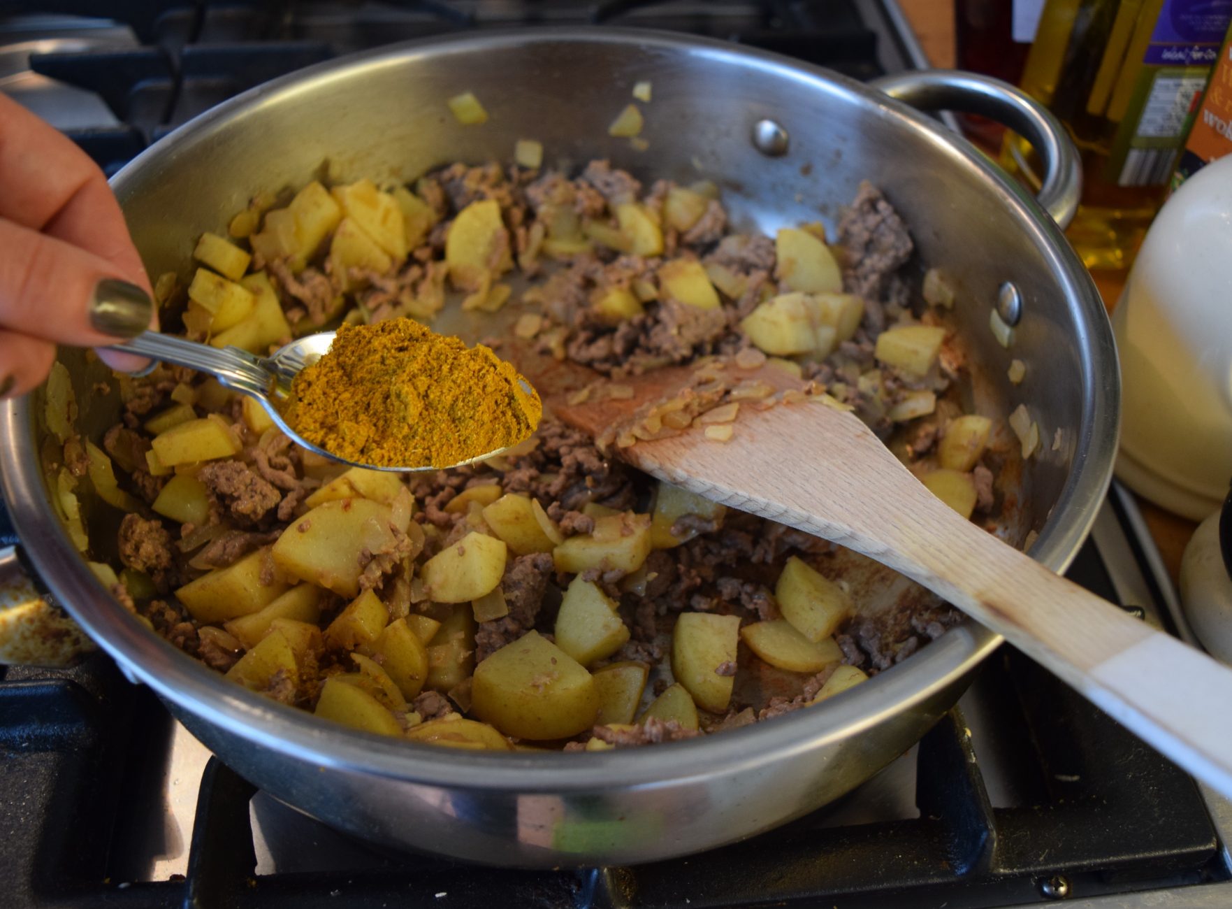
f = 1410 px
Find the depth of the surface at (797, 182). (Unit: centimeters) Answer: 43.1 cm, roughly.
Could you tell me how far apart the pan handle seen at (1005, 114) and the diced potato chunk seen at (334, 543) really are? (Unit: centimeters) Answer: Roughly 20.7 cm.
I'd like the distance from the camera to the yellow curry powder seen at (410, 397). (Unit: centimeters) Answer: About 34.1 cm from the camera.
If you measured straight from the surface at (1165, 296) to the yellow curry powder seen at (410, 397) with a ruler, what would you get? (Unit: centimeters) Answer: Somewhere around 18.7 cm.
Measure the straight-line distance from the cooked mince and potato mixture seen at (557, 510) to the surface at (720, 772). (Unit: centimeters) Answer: Around 12.4 cm.
